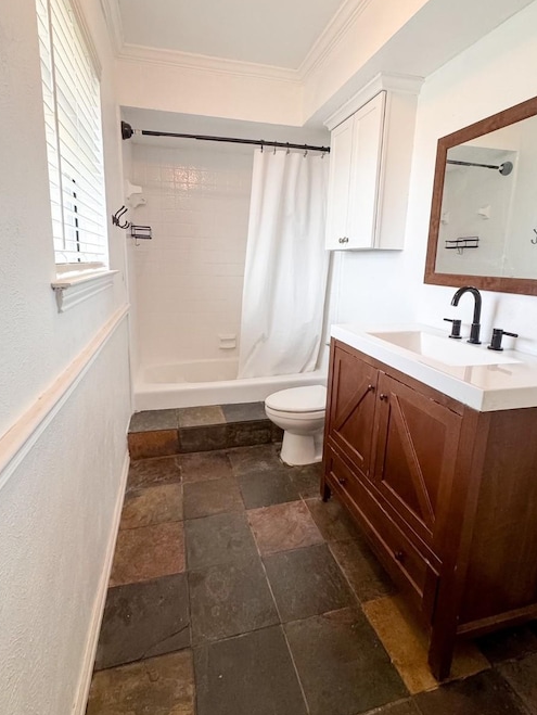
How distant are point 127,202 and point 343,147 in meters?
1.51

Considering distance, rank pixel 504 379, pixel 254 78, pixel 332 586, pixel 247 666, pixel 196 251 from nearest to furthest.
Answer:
pixel 504 379
pixel 247 666
pixel 332 586
pixel 254 78
pixel 196 251

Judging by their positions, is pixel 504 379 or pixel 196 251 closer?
pixel 504 379

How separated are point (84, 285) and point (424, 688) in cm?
159

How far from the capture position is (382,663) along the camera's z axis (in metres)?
1.24

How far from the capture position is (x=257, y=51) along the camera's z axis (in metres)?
2.02

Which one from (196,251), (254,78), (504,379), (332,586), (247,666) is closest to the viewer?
(504,379)

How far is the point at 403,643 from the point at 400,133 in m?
2.18

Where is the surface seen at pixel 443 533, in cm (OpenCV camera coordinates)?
(51, 51, 113)

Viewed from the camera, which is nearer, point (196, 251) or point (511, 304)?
point (511, 304)

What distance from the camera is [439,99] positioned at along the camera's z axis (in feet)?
5.47

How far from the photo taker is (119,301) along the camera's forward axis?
6.82 ft

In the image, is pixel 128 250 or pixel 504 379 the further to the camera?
pixel 128 250

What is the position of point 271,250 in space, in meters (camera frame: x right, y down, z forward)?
(0.02, -0.82, 2.74)

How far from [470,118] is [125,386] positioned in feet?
7.22

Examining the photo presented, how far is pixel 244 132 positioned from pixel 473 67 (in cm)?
153

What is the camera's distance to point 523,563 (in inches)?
47.4

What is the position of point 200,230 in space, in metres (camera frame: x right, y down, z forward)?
(-0.57, -1.07, 3.01)

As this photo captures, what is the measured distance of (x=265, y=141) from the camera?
8.37 feet

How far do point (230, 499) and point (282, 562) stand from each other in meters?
0.46

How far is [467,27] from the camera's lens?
1.35 m

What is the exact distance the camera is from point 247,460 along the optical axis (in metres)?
2.32

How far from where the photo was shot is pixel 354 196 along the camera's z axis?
2103 mm
